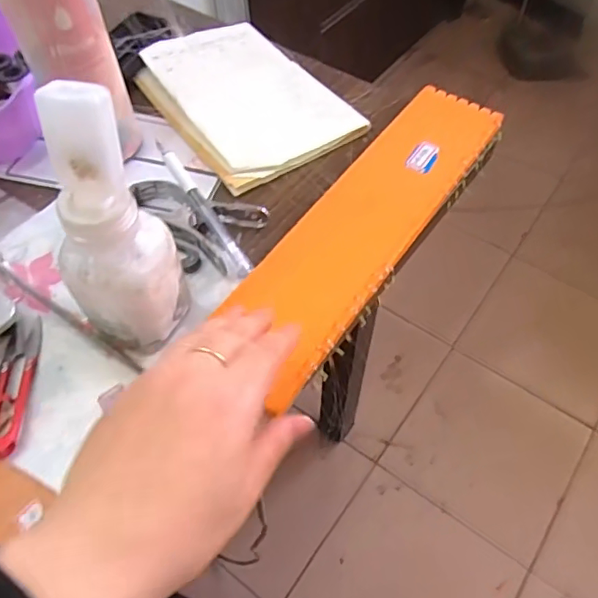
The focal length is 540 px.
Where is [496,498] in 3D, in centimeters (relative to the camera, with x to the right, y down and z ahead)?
(35.3, 35.7, 95.8)

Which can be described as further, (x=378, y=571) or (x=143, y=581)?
(x=378, y=571)

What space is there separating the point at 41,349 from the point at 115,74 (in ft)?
0.73

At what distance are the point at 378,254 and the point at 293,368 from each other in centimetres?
11.3

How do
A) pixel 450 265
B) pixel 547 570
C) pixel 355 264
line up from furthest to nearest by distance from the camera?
pixel 450 265, pixel 547 570, pixel 355 264

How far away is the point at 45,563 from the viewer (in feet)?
0.63

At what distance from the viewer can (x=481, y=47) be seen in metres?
1.63

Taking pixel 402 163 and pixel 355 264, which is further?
pixel 402 163

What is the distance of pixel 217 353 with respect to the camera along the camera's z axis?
0.851 feet

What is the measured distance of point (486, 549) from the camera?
0.92 metres

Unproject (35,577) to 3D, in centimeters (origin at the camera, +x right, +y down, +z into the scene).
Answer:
(-9.2, 9.7, 18.7)

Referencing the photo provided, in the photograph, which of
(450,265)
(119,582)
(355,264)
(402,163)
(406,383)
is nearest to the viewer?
(119,582)

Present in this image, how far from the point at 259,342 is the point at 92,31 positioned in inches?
10.86

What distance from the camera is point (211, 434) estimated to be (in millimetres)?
223

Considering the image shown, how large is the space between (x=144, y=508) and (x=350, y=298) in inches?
8.47

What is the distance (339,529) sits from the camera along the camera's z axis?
94.3cm

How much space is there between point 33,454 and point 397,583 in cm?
75.9

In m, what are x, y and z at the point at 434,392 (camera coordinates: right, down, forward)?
(0.266, 0.184, 1.053)

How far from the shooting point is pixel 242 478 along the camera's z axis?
235 mm

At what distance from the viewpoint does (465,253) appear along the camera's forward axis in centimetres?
123.5

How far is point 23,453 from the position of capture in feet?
1.10

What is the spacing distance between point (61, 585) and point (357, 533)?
0.84 metres
